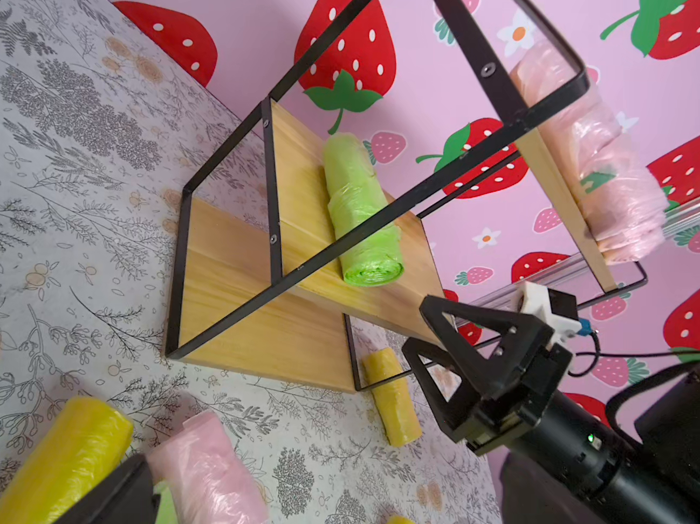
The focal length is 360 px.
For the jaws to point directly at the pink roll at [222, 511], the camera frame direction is down.
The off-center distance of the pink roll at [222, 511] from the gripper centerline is 8 centimeters to the left.
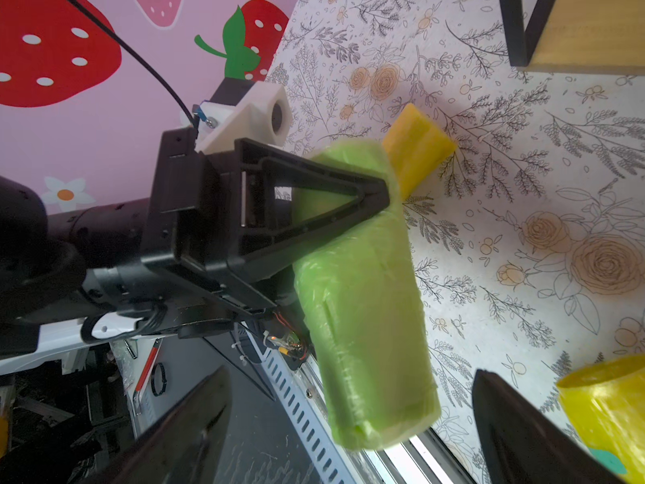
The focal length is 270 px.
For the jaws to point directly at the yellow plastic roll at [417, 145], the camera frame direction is up.
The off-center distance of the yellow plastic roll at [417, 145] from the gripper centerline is 6 centimeters to the right.
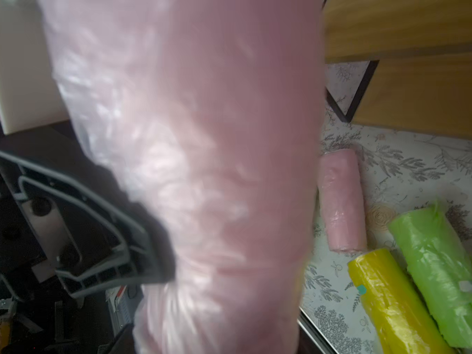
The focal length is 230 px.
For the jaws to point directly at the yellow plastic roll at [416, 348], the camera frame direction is down.
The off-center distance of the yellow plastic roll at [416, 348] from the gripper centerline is 22 centimeters to the right.
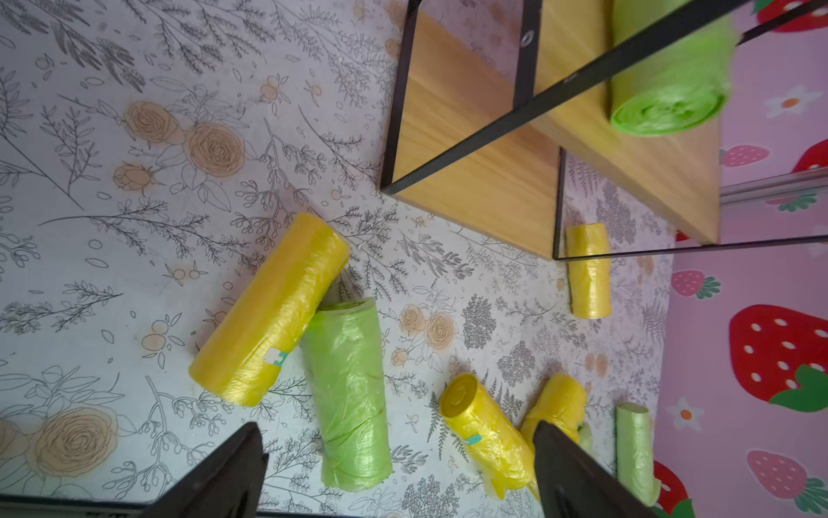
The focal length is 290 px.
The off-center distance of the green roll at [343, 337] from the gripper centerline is 5 centimeters to the left.
